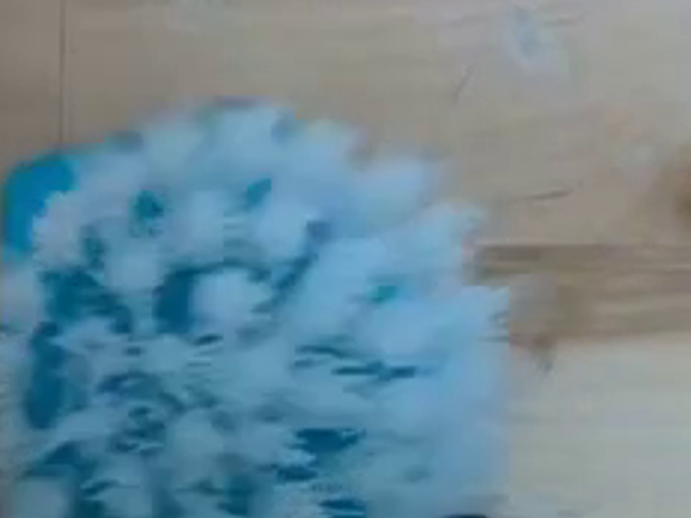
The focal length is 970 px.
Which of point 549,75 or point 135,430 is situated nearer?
point 135,430

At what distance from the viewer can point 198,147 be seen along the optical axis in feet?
0.252

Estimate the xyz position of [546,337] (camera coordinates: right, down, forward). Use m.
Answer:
(0.021, 0.009, 0.112)

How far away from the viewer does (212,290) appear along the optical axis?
7.3 centimetres

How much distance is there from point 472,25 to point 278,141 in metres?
0.028

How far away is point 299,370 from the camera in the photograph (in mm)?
74

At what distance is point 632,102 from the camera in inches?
4.13

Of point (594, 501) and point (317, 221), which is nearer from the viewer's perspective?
point (317, 221)

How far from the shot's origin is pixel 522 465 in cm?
11.7

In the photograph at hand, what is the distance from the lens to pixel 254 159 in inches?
3.04

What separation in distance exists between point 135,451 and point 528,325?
5.1cm

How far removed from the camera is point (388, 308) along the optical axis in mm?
77

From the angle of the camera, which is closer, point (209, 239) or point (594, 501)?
point (209, 239)

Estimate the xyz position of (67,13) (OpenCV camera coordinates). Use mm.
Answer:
(-25, -22, 86)

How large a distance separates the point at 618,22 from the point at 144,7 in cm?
4.5

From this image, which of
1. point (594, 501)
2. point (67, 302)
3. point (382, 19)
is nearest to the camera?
point (67, 302)

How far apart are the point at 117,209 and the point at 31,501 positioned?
0.025m

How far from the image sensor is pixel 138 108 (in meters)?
0.090

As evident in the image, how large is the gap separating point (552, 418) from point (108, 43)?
0.065 meters

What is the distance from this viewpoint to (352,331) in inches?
2.97

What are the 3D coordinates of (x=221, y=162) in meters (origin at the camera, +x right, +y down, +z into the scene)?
(-0.010, -0.008, 0.077)

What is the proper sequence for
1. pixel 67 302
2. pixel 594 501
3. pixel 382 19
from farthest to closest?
pixel 594 501, pixel 382 19, pixel 67 302
